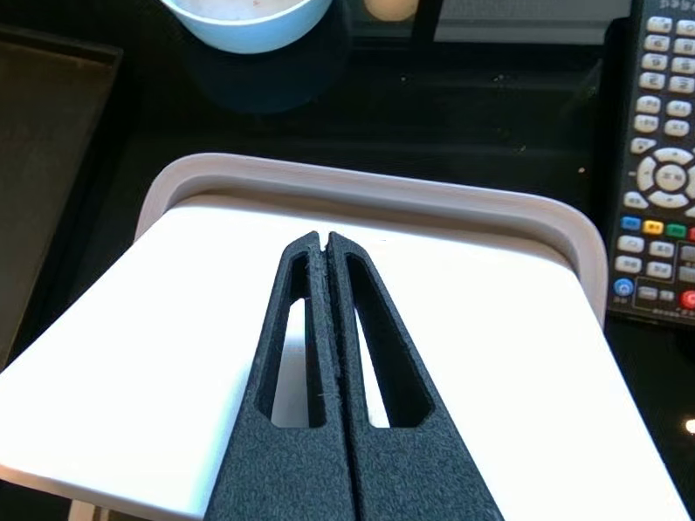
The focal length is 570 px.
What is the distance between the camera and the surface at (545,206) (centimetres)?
About 17.2 centimetres from the camera.
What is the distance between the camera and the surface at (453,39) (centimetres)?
It's about 31.7 centimetres away.
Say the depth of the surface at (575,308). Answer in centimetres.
Approximately 15.0 centimetres.
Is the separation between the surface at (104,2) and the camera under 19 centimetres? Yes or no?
No.
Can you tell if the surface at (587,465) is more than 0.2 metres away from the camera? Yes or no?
No.
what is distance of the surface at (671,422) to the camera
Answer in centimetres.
It's about 27.0 centimetres away.
